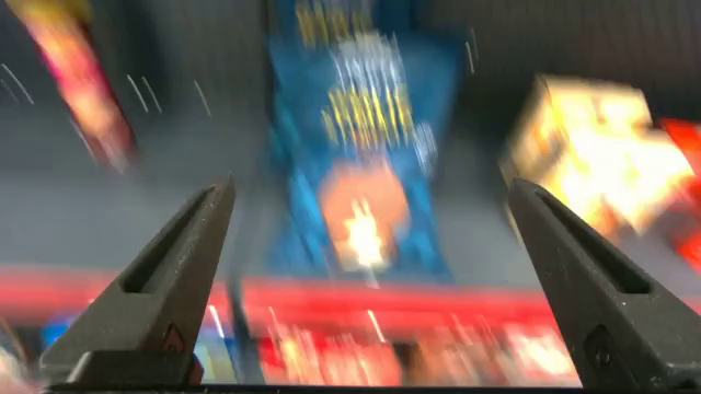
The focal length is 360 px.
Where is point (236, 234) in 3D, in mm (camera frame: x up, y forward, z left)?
(-47, 393, 120)

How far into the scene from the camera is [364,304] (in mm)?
367

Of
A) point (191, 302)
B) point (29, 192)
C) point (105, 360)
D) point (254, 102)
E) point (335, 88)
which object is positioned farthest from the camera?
point (254, 102)

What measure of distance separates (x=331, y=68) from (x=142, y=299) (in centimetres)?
28.5

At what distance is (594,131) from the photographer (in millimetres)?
331

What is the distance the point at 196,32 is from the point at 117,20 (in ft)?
0.309

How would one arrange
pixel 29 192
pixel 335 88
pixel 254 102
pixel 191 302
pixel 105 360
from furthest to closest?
pixel 254 102 > pixel 29 192 > pixel 335 88 > pixel 191 302 > pixel 105 360

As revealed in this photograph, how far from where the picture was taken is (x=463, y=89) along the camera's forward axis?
0.496 meters

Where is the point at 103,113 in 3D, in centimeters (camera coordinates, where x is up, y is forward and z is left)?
(9.2, 42.9, 28.7)

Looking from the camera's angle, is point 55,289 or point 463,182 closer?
point 55,289

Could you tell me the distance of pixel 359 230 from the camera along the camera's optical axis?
33.5cm

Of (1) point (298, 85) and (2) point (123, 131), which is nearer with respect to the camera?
(1) point (298, 85)

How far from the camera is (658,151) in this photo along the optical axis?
12.80 inches

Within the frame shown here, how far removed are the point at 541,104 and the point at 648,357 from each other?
40.3 centimetres

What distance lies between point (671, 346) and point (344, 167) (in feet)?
0.876

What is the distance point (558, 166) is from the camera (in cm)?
34.7

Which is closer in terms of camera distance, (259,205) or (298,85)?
(298,85)

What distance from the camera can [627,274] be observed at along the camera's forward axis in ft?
0.264

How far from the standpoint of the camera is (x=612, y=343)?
0.073 m

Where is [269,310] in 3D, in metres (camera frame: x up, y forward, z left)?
(-0.123, 0.373, 0.079)

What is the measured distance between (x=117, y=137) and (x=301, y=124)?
0.278 metres

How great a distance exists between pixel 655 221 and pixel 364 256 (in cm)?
36.7

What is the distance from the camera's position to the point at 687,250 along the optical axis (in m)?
0.402
